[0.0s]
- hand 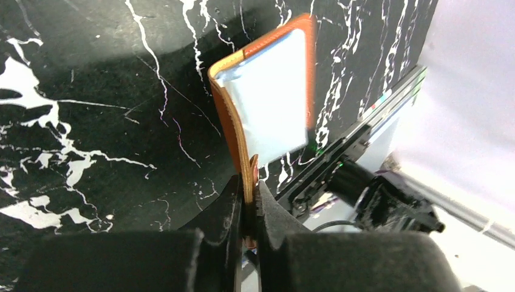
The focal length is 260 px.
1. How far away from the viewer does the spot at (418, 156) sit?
24.7 inches
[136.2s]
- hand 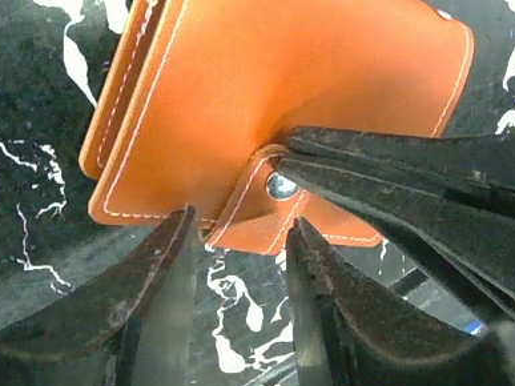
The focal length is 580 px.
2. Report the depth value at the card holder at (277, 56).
5.2 inches
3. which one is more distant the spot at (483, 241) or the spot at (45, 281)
the spot at (45, 281)
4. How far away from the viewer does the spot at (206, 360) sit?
8.4 inches
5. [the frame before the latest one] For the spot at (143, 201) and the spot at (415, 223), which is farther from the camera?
the spot at (415, 223)
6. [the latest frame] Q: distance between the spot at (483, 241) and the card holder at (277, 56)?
2.4 inches
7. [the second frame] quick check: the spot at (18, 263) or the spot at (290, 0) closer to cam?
the spot at (290, 0)
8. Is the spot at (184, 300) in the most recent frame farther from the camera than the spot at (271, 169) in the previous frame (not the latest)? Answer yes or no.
no
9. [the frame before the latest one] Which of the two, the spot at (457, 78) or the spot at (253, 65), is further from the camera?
the spot at (457, 78)
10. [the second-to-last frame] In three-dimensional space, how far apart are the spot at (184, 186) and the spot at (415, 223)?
11.2 inches
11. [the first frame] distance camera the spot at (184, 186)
8.2 inches
